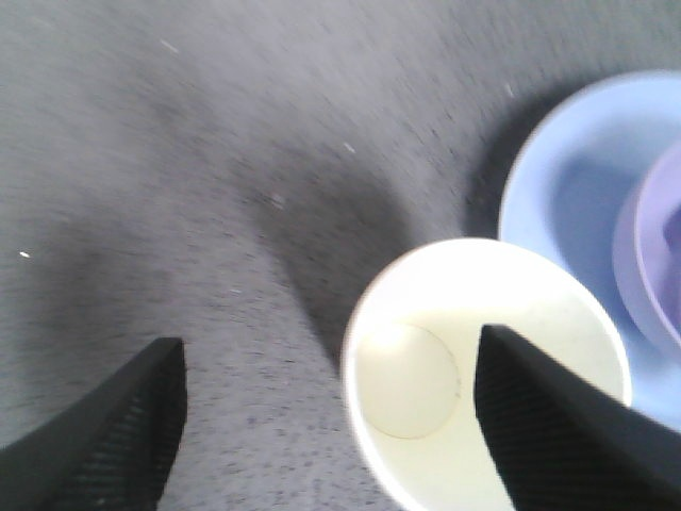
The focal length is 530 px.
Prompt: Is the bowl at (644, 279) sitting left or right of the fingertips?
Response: Right for the bowl at (644, 279).

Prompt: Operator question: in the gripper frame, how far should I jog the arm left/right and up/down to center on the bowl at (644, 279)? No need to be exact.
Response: Go 15 centimetres to the right and 4 centimetres down.

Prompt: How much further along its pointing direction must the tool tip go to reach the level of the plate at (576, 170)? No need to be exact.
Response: Estimated 20 centimetres.

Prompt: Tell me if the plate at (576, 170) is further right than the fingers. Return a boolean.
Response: True

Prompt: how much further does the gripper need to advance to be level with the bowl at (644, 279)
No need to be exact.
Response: Something like 12 centimetres.

